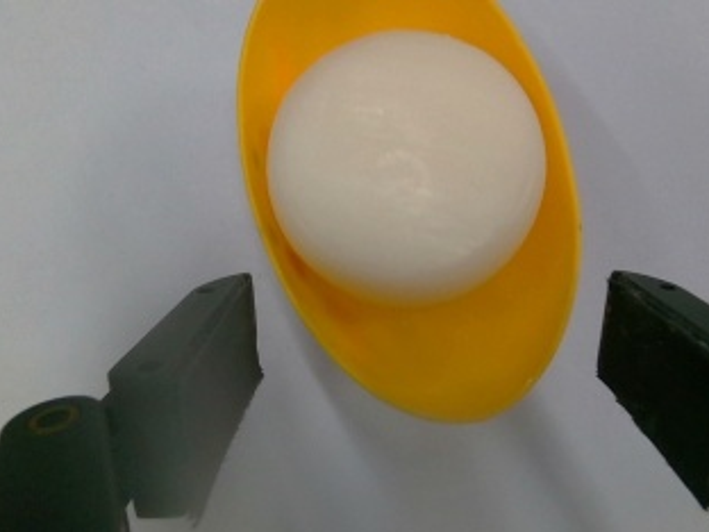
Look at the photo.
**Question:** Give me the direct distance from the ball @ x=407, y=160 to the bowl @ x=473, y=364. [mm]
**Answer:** I'd say 48 mm.

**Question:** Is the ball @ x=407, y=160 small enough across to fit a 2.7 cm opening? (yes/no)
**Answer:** no

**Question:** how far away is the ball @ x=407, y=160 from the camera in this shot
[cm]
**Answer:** Depth: 10.1 cm.

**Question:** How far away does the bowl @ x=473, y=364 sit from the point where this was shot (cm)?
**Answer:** It's 11.3 cm away.

